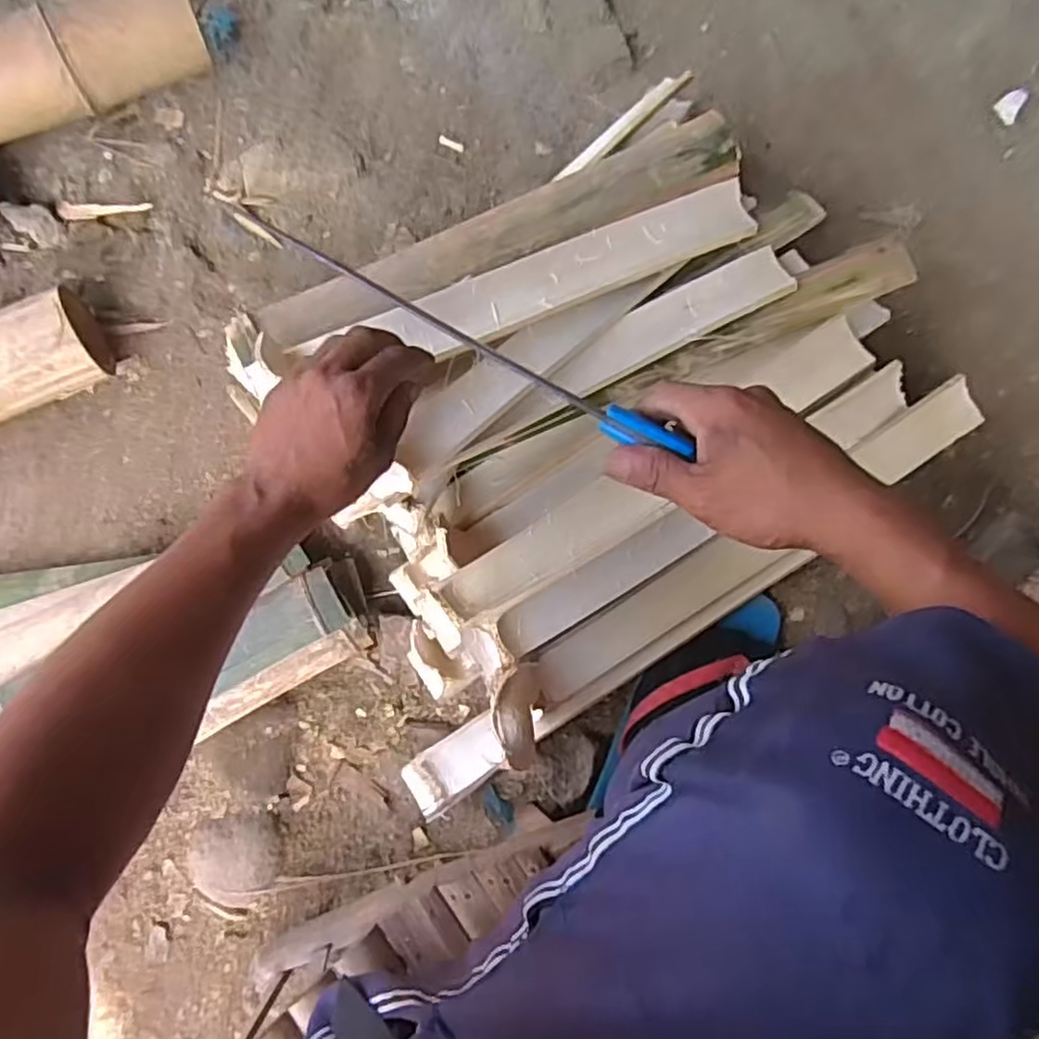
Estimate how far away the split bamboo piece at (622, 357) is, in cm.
61.5
